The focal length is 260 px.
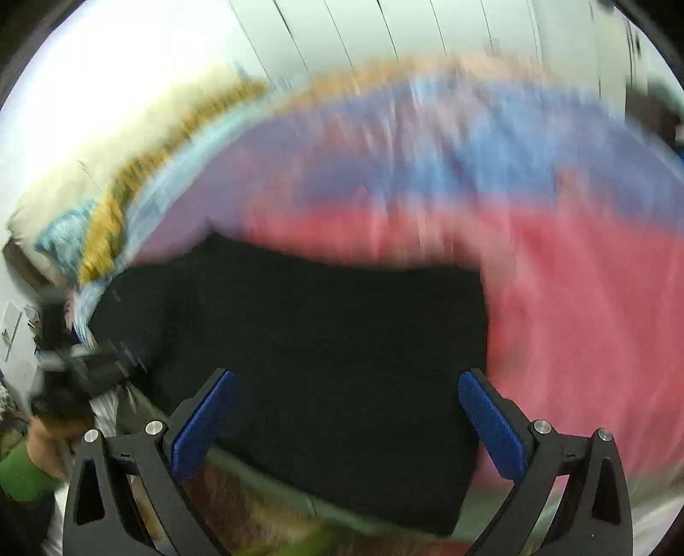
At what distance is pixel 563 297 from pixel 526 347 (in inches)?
2.23

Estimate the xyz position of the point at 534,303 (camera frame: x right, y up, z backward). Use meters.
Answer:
(0.140, -0.008, -0.157)

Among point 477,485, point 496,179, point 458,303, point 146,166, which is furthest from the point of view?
point 146,166

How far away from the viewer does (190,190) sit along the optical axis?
539 mm

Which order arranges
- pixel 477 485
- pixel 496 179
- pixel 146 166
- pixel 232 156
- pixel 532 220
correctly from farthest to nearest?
pixel 146 166 > pixel 232 156 > pixel 496 179 > pixel 532 220 > pixel 477 485

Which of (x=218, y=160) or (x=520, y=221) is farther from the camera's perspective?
(x=218, y=160)

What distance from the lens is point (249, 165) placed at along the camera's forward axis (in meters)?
0.482

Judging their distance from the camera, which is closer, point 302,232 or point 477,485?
point 477,485

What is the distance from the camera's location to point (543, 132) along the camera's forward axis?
25.5cm

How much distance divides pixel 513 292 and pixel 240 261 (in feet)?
0.819

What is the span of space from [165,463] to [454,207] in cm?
27.9

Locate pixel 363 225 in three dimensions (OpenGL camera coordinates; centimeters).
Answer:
(1.9, 6.9, -26.3)

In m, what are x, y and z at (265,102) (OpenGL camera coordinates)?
(-0.356, 0.857, -0.917)

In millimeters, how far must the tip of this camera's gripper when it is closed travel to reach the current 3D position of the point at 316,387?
45

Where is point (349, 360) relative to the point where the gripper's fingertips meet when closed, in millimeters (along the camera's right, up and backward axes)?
(2, -7, -37)

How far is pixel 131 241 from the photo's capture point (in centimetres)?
54.1

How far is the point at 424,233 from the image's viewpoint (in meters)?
0.230

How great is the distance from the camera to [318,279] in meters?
0.209

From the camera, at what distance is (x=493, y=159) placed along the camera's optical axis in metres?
0.257

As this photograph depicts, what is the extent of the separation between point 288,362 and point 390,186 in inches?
8.81

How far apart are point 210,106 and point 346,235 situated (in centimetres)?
122.5

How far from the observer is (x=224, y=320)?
216 millimetres

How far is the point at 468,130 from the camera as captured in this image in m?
0.304

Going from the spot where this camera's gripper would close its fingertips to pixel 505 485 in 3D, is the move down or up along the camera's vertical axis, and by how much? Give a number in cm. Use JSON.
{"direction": "down", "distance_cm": 7.6}

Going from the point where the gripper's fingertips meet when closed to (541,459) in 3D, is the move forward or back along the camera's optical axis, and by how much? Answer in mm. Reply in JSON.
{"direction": "back", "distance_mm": 85}

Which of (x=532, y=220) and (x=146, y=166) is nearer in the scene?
(x=532, y=220)

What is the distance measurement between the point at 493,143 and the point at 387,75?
24.02 inches
